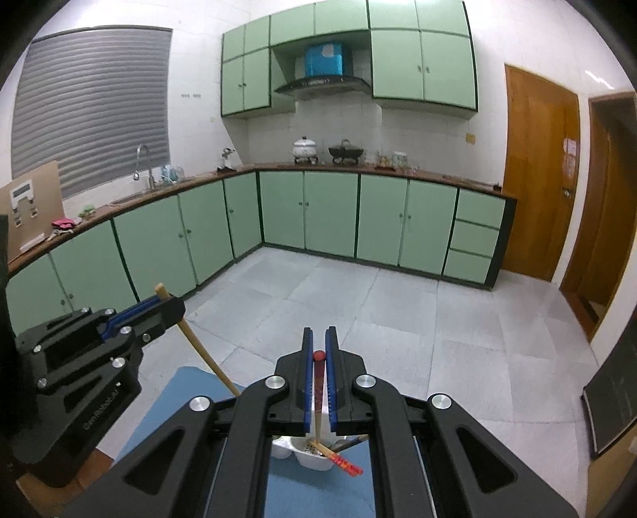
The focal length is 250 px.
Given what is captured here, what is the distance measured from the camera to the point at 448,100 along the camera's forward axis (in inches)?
48.75

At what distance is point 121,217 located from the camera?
1.033 meters

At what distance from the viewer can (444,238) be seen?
5.425ft

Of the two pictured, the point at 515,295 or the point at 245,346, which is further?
the point at 515,295

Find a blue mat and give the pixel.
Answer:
[191, 395]

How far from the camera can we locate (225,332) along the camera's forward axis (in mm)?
1346

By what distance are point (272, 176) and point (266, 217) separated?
16.22 inches

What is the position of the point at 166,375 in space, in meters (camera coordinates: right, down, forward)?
(-0.801, 0.549, 1.020)

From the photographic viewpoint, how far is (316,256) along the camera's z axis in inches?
87.62

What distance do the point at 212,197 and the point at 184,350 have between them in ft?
3.686

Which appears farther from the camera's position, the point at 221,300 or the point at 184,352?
the point at 221,300

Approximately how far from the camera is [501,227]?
140.0 centimetres

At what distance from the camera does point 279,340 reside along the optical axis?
1.304m

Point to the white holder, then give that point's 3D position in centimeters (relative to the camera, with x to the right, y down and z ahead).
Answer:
[314, 464], at (-0.7, 30.4, 29.6)

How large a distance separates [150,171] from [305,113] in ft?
5.271

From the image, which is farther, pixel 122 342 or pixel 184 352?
pixel 184 352

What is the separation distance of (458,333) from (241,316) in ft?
4.484

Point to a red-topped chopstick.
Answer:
(317, 390)

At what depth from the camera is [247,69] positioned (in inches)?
66.46

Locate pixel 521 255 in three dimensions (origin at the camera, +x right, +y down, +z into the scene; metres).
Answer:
(2.049, -0.158, 1.831)
